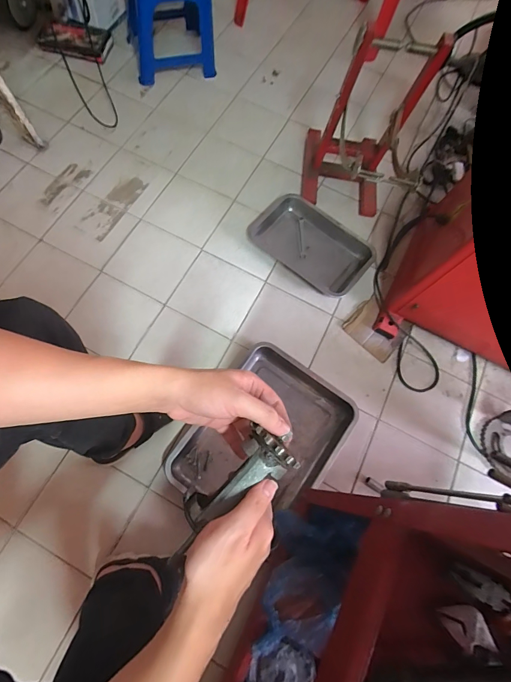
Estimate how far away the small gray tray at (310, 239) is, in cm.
93.9
